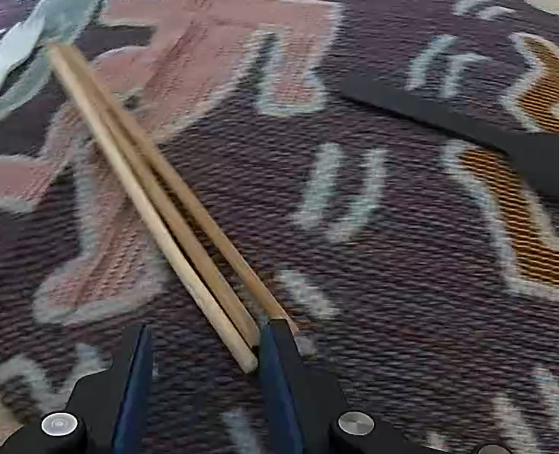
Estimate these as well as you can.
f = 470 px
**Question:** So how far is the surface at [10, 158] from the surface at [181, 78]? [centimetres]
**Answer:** ~8.3 centimetres

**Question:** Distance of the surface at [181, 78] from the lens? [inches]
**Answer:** ~7.5 inches

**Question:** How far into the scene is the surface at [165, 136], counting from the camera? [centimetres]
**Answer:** ~17.1 centimetres

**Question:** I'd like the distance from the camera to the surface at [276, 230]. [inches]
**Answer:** ~5.6 inches

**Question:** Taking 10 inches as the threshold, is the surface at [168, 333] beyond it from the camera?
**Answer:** no

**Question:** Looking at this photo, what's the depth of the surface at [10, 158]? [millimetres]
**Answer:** ~177 millimetres

